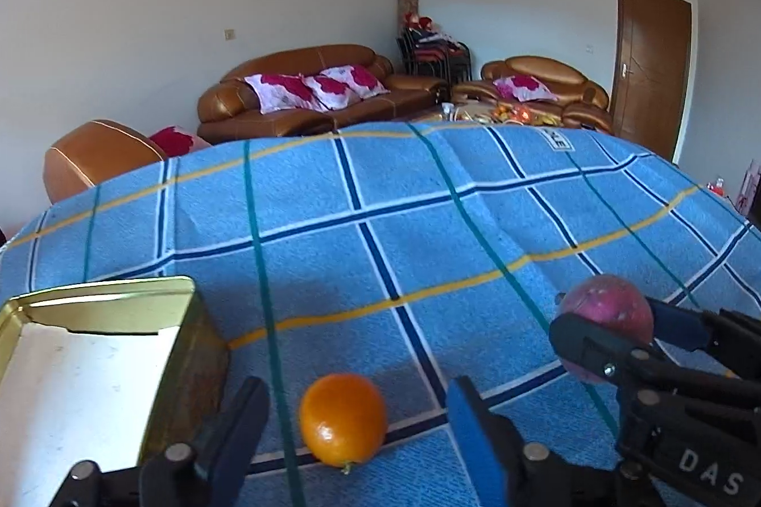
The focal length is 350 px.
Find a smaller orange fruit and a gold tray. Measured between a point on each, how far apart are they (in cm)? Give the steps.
Smaller orange fruit: at (342, 410), depth ≈ 12.9 cm
Gold tray: at (146, 304), depth ≈ 17.5 cm
Difference in the image plane ≈ 12.2 cm
Depth difference = 17.5 - 12.9 = 4.6 cm
Straight-line distance = √(difference in the image plane² + depth difference²) = √(12.2² + 4.6²) = 13.0 cm
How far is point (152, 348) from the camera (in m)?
0.185
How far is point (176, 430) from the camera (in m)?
0.116
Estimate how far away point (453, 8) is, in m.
2.847
